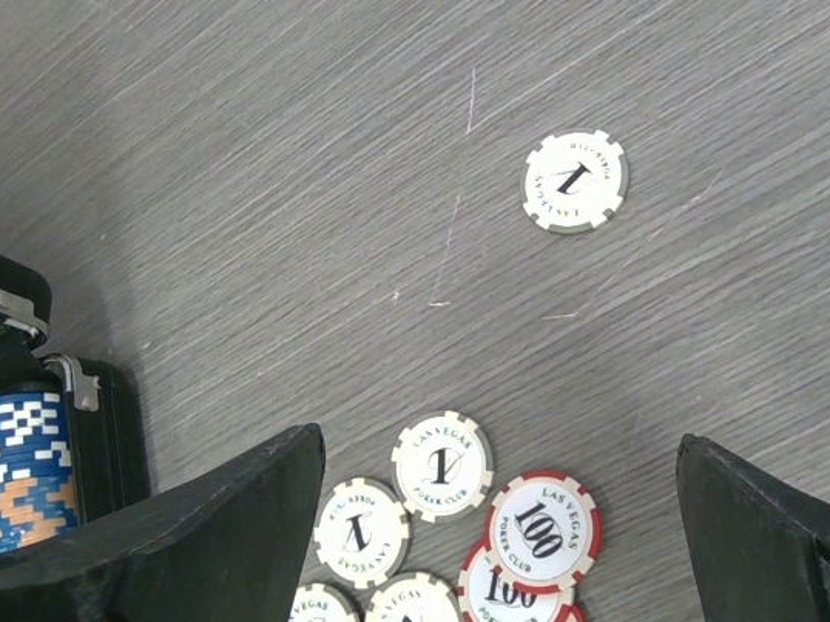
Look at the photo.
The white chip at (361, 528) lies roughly 12 cm from the fingertips.
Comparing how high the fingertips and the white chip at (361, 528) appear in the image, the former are higher.
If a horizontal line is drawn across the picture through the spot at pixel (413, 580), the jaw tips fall above it.
